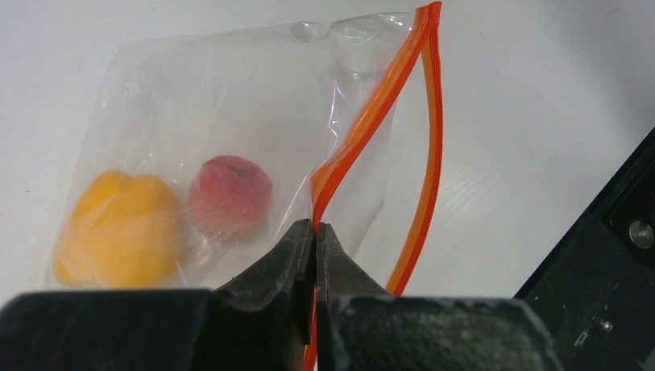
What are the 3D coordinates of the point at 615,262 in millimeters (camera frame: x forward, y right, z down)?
(360, 300, 80)

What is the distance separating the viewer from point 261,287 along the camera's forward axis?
80 mm

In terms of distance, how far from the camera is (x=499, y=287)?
331 millimetres

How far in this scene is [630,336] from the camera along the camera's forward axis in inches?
13.52

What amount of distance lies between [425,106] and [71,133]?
1.068 feet

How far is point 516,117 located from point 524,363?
406 mm

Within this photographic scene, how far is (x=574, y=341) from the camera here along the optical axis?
331 millimetres

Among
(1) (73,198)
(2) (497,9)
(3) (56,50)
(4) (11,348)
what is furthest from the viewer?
(2) (497,9)

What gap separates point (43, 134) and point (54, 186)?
0.046 m

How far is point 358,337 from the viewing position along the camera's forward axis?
3.1 cm

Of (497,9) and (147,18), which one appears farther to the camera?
(497,9)

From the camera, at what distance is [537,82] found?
39.5 cm

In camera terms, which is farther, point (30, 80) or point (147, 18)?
point (147, 18)

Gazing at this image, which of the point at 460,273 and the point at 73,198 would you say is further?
the point at 460,273

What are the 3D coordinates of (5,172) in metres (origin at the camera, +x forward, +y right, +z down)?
(0.274, -0.256, -0.011)

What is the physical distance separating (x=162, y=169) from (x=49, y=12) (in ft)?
0.574

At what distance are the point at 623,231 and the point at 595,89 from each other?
16.8 centimetres

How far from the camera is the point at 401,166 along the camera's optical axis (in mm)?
339

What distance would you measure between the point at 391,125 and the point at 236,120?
0.149 meters

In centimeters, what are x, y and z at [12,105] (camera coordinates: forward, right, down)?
(28.6, -26.1, -6.6)

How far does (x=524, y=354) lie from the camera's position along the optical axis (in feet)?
0.100

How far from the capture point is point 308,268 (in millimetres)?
110

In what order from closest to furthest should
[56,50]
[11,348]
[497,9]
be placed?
[11,348], [56,50], [497,9]
